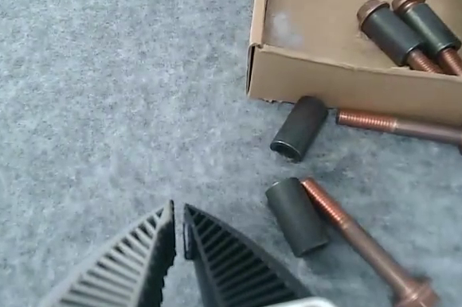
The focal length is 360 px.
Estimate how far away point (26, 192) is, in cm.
18.2
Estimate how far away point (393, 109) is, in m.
0.186
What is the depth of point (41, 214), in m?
0.177
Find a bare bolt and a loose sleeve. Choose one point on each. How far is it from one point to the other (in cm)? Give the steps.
Bare bolt: at (397, 125), depth ≈ 18.4 cm
Loose sleeve: at (299, 128), depth ≈ 17.6 cm
Gap across the image ≈ 5.2 cm
Depth gap = 18.4 − 17.6 = 0.8 cm
Straight-line distance = √(gap across the image² + depth gap²) = √(5.2² + 0.8²) = 5.3 cm
